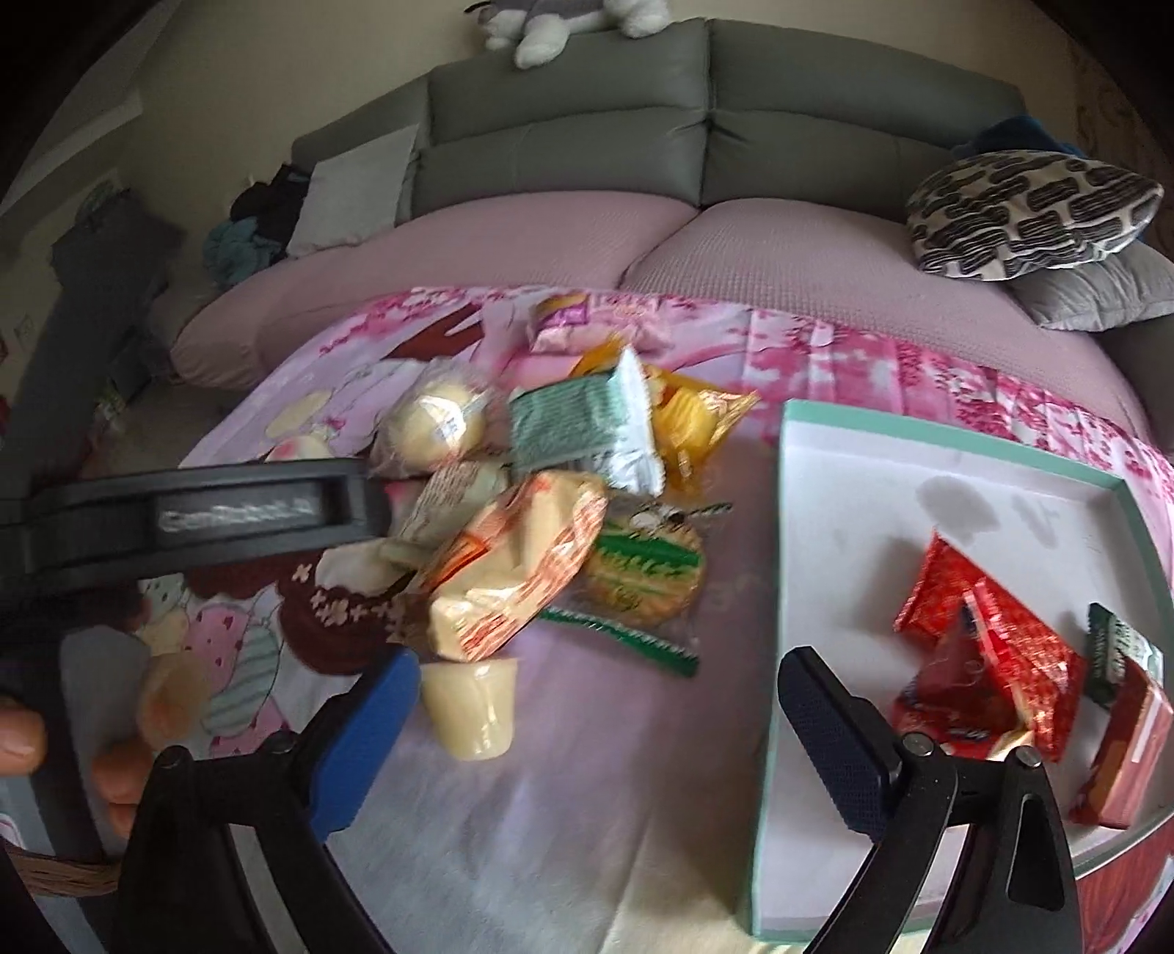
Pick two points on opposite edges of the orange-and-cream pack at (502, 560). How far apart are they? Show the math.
Real size ≈ 4.1 cm
Edge pixels: (468, 524), (545, 606)
Size in the image = √((545 - 468)² + (606 - 524)²) = 112 px
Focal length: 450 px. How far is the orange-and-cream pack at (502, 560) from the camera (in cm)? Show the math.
Depth = focal length · real size / size in the image = 450 · 4.1 / 112 = 16.5 cm
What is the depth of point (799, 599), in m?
0.174
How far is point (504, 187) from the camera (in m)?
0.824
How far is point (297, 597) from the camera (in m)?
0.208
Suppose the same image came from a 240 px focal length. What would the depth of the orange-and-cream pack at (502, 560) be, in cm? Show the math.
Depth = focal length · real size / size in the image = 240 · 4.1 / 112 = 8.8 cm
